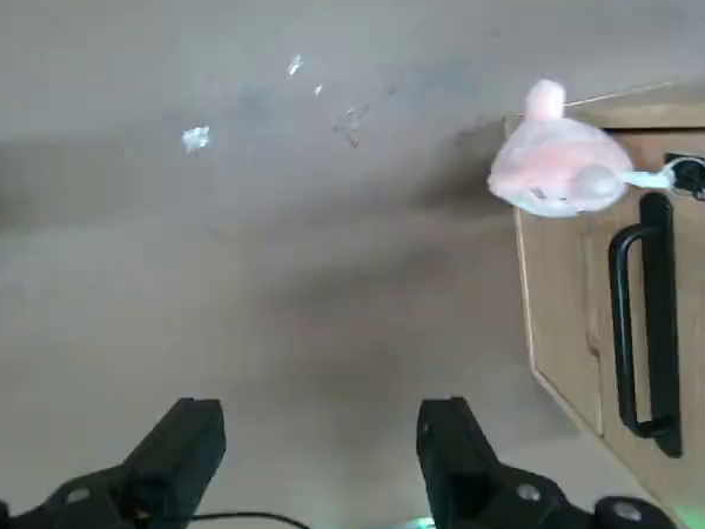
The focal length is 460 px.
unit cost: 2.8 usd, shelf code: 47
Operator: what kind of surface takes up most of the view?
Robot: a plain, shiny grey surface
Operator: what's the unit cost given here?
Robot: the unit cost is 2.8 usd.
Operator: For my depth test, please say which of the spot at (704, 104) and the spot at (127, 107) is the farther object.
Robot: The spot at (127, 107)
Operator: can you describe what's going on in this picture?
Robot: a robot's two dark gripper fingers reach in from the bottom over a plain greyish surface with a few shiny specks on it. on the right there's a light wooden piece of furniture with a black handle, and a soft pink and white plush toy hangs beside it. a thin black cable shows near the bottom.
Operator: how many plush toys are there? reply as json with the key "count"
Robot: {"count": 1}
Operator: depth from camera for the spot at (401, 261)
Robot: Around 559 millimeters
